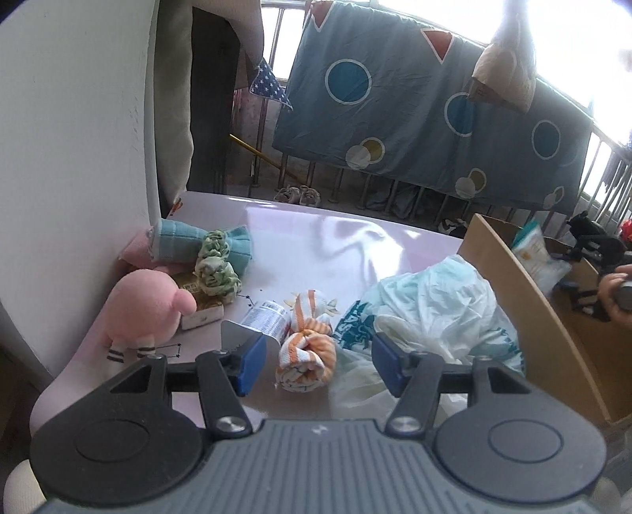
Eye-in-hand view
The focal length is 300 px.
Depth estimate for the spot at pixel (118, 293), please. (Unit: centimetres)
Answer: Depth: 25.1 centimetres.
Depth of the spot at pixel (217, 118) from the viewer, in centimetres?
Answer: It's 70.7 centimetres away.
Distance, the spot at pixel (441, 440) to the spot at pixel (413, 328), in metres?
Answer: 0.215 metres
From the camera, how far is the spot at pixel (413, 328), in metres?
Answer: Close to 0.259 metres.
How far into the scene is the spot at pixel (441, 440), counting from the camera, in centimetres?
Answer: Estimated at 5.2 centimetres.
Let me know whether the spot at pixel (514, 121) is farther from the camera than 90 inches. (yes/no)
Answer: no
